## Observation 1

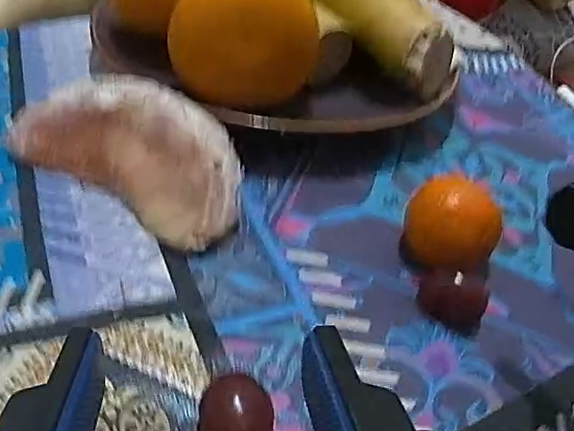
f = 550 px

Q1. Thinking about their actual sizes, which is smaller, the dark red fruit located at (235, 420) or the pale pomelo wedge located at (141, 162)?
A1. The dark red fruit.

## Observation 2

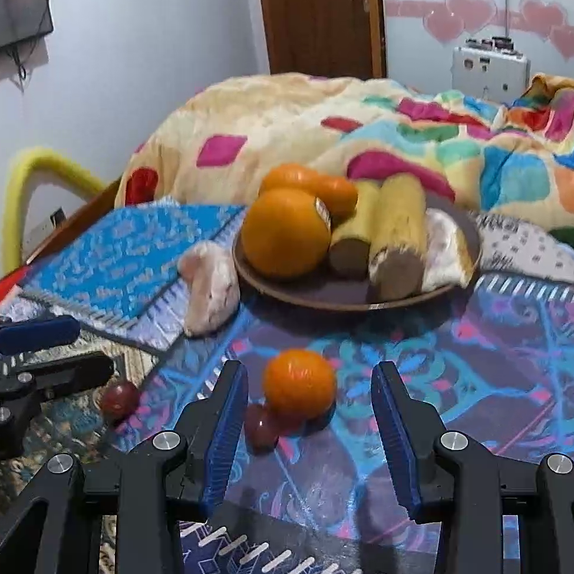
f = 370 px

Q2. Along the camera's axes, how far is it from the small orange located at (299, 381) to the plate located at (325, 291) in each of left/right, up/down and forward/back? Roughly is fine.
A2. Right: 0.02 m, then up: 0.04 m, then forward: 0.08 m.

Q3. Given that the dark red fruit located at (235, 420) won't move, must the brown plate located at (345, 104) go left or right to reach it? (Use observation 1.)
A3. Left.

